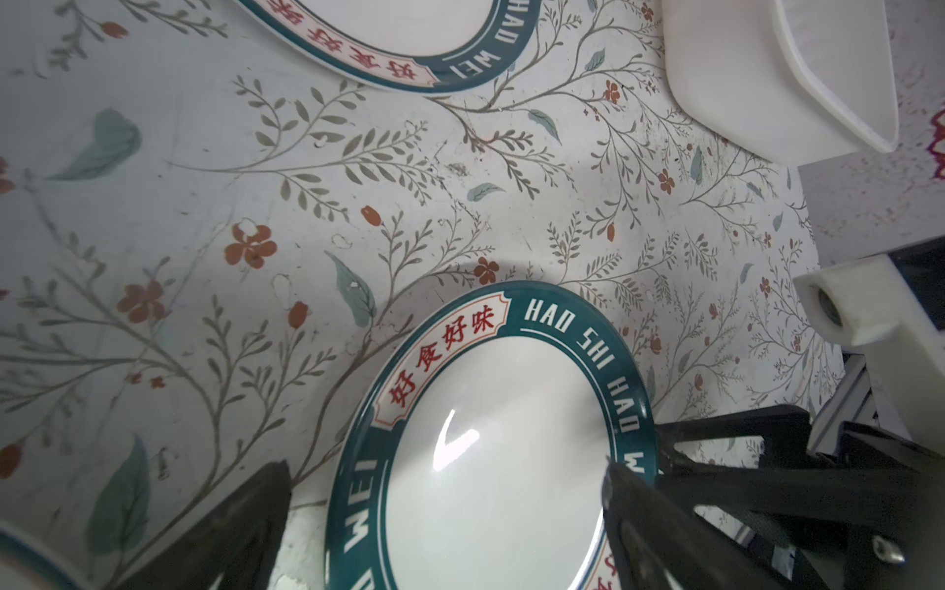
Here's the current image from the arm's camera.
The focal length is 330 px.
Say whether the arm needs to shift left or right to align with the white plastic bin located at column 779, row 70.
right
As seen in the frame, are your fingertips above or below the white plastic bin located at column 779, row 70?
below
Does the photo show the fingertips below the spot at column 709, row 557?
no
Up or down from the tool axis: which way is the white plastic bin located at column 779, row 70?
up
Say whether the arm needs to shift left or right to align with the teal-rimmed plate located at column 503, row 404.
right
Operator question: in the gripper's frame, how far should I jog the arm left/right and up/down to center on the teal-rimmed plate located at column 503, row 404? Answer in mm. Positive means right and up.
(27, -33)
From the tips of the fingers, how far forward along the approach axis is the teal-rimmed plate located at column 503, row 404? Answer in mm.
60
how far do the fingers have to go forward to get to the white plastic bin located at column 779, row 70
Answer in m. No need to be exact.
0.18
